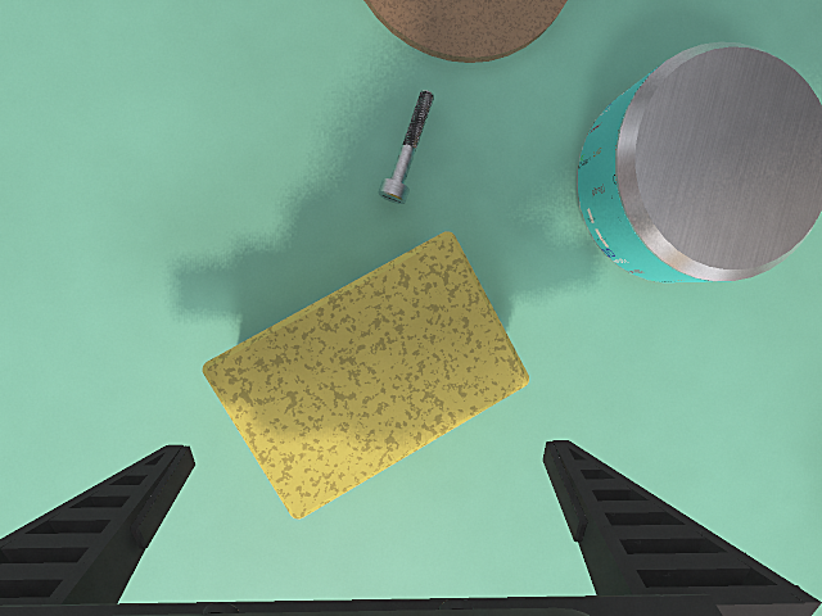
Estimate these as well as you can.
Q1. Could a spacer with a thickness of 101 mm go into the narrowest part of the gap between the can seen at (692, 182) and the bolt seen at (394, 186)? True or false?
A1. false

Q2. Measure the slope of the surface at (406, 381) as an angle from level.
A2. 0°

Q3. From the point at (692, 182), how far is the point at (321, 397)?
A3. 145 mm

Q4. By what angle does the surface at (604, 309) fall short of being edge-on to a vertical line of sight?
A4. 90°

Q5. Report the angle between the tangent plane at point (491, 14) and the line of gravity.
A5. 90°

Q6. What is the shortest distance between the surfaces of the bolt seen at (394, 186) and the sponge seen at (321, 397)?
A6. 18 mm

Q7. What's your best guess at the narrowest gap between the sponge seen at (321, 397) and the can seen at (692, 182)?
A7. 58 mm

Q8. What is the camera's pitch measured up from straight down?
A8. 7°

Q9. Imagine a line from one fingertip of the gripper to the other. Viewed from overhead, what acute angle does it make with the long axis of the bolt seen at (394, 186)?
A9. 70°

